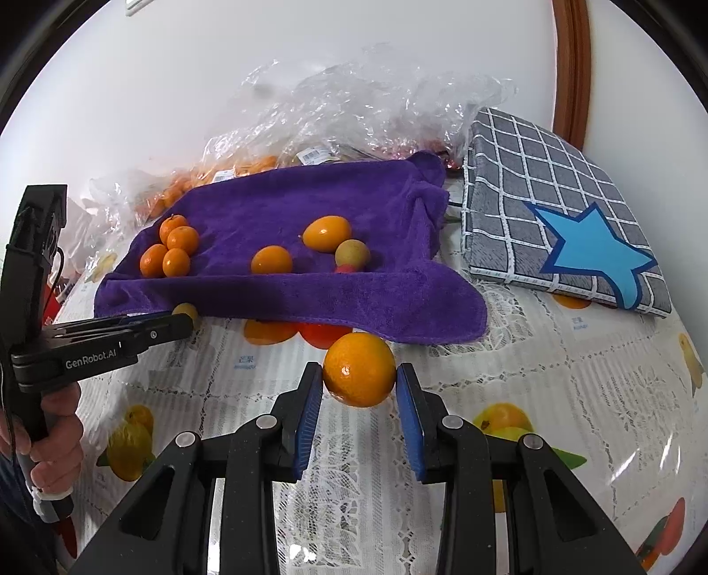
Question: The blue star at pixel column 557, row 217 closer than 90mm to the lens? Reply YES or NO.
Answer: NO.

Question: Estimate depth: the spot at column 256, row 389. Use mm. Roughly is fine.
Answer: 158mm.

Question: Is the camera more than 120mm away from the spot at column 167, row 273? Reply YES or NO.
Answer: YES.

Question: distance from camera to the spot at column 234, row 381, in mm? Roughly is fine.
Answer: 163mm.

Question: Depth reading at the spot at column 372, row 420, in mm? Roughly is fine.
Answer: 140mm.

Question: Determine whether the spot at column 317, row 224 is located at a distance greater than 100mm from the camera. Reply YES or NO.
Answer: YES.

Question: farther from camera: the spot at column 535, row 237 or the spot at column 329, row 389?
Answer: The spot at column 535, row 237.

